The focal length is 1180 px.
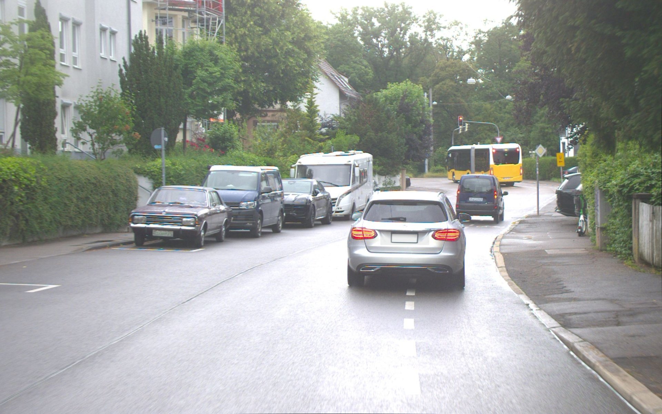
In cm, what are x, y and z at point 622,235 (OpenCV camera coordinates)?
(595, 66, 2390)

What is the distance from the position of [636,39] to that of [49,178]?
17811 mm

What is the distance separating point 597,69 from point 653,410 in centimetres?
423

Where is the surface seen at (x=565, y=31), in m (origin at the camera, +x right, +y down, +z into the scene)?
(2.31, -1.66, 11.52)

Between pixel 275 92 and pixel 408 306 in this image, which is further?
pixel 275 92

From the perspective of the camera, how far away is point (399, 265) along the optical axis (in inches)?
650

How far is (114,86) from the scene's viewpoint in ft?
137

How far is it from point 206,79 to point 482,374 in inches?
1301

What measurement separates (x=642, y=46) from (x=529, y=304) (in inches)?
265

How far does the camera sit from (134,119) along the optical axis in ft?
109

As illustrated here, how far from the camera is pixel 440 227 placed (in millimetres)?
16552

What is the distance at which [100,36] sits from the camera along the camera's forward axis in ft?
135

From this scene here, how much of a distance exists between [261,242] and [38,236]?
21.8 feet

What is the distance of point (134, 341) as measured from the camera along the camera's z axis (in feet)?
39.1

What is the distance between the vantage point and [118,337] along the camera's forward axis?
12139 millimetres

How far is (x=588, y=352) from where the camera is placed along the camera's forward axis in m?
11.1

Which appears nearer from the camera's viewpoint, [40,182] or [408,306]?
[408,306]

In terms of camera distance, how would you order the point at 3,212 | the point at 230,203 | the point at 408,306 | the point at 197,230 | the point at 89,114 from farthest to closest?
the point at 89,114 > the point at 230,203 > the point at 197,230 > the point at 3,212 > the point at 408,306

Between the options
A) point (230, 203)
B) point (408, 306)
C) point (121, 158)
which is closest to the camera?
point (408, 306)

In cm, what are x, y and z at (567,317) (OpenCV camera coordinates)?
(289, 137, 1429)

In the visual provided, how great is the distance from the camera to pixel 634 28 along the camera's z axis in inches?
428

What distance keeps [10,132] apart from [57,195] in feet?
24.9
